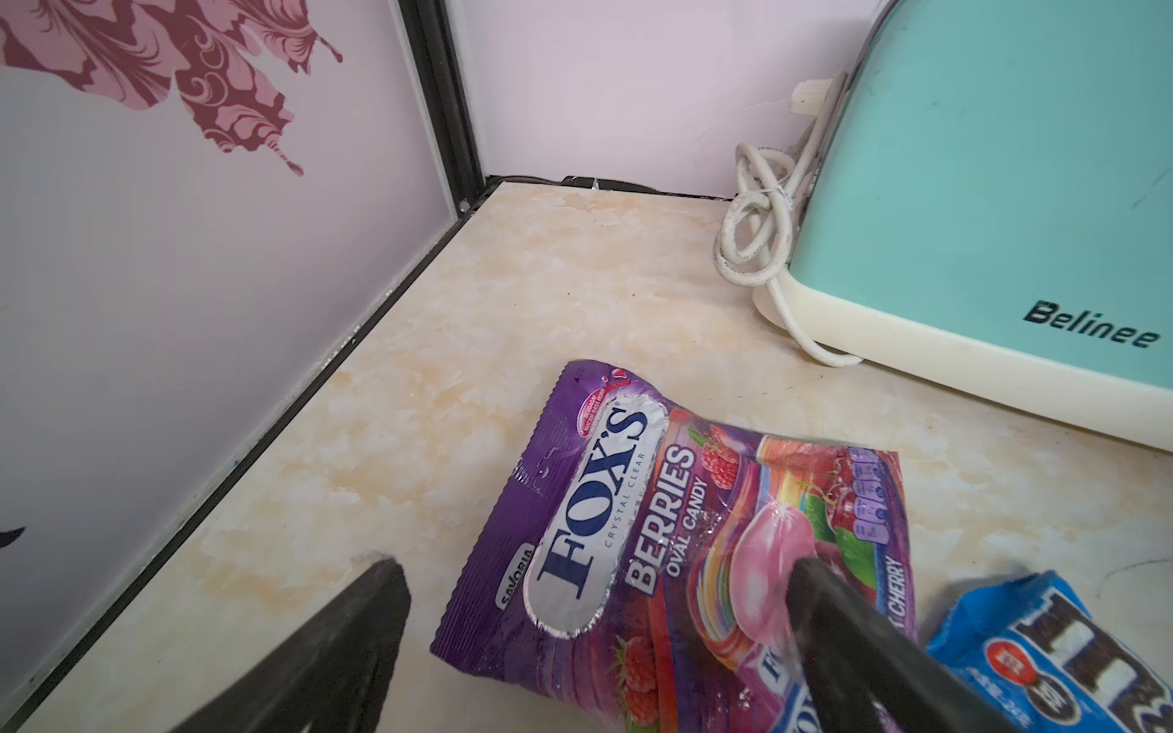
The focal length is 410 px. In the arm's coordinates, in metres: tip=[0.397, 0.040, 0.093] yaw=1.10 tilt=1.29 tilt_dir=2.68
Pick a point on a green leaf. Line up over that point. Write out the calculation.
Green leaf: at (857, 551)
Where the gripper would land: (596, 646)
Offset right in the picture: about 0.097 m
Offset up in the picture: about 0.028 m
Picture right, in the arm's axes = (cos(yaw), sin(yaw)) = (cos(1.10), sin(1.10)) = (0.454, 0.891)
Picture up, in the arm's axes = (-sin(yaw), cos(yaw)) = (-0.891, 0.454)
Move = offset right * picture right + offset up * picture up = 0.097 * (0.454, 0.891) + 0.028 * (-0.891, 0.454) = (0.019, 0.099) m
Goal = tip + move = (0.397, 0.040) + (0.019, 0.099) = (0.416, 0.139) m
Length of the move = sqrt(0.019^2 + 0.099^2) = 0.101 m
Lined up already (within 0.02 m)? 0.101 >= 0.02, so no
